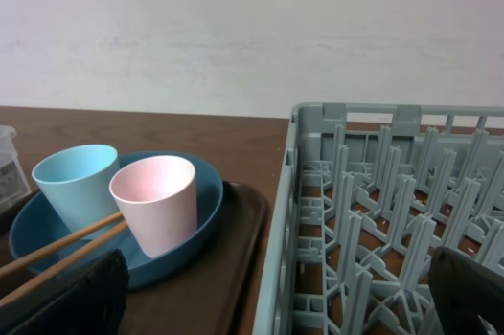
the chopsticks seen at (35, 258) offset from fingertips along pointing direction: 0.117 metres
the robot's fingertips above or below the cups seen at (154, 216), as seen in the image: below
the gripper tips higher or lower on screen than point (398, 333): higher
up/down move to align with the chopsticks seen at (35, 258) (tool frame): 0.101 metres down
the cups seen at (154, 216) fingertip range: 0.192 metres
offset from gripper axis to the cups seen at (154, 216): 0.098 metres to the left and 0.079 metres down
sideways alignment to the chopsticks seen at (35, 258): 0.188 metres to the left
